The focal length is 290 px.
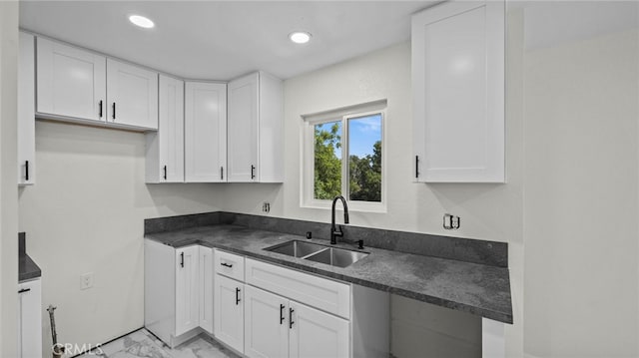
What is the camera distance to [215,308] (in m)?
2.28

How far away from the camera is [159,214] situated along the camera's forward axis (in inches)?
108

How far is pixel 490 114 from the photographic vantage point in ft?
4.92

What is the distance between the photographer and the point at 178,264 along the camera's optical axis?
2.28m

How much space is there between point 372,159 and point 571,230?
1.34 metres

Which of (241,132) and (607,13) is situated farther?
(241,132)

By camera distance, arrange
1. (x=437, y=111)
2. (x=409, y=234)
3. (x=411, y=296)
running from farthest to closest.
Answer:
(x=409, y=234), (x=437, y=111), (x=411, y=296)

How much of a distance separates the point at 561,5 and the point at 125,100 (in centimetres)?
296

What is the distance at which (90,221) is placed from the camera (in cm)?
230

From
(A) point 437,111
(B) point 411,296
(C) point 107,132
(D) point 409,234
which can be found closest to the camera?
(B) point 411,296

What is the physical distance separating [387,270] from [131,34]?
2.21 m

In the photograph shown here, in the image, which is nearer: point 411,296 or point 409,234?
point 411,296

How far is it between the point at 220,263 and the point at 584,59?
2.78 m

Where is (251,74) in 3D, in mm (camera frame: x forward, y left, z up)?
(2561, 610, 935)

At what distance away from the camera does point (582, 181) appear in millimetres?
1747

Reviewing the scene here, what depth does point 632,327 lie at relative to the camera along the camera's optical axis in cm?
165

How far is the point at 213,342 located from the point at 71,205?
1.56 metres

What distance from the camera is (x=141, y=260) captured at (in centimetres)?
260

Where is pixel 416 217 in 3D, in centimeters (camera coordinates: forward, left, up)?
(197, -67, -27)

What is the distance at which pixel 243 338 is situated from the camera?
2.06 m

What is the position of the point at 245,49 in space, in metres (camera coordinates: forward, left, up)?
(2.12, 0.55, 0.96)

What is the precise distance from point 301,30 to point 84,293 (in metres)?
2.59

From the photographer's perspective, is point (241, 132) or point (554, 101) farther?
point (241, 132)
